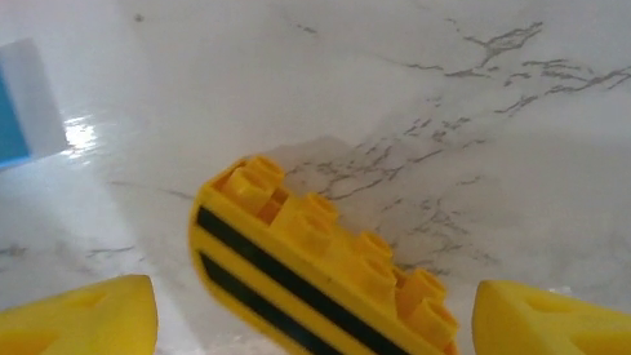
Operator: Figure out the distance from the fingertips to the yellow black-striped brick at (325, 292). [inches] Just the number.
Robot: 0.3
